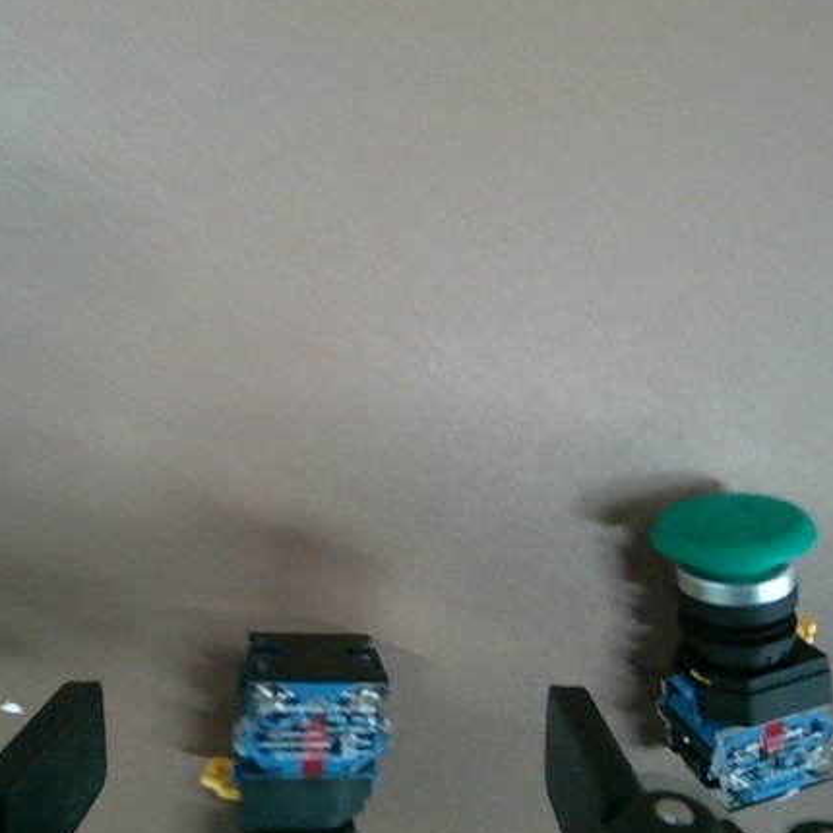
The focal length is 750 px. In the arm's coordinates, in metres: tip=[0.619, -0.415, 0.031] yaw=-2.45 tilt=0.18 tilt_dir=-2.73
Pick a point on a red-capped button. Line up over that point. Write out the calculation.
Red-capped button: at (307, 748)
Where the gripper would land: (322, 711)
Error right in the image ≈ -0.003 m
Error up in the image ≈ -0.009 m
Image right, in the arm's axes = (cos(yaw), sin(yaw)) = (cos(-2.45), sin(-2.45)) = (-0.770, -0.638)
Image up, in the arm's axes = (-sin(yaw), cos(yaw)) = (0.638, -0.770)
Move = error right × image right + error up × image up = -0.003 × (-0.770, -0.638) + (-0.009) × (0.638, -0.770) = (-0.003, 0.009) m
Goal = tip + move = (0.619, -0.415) + (-0.003, 0.009) = (0.616, -0.406) m
Length of the move = √((-0.003)² + 0.009²) = 0.009 m
Lined up before moving (within 0.02 m)? 0.009 < 0.02, so yes
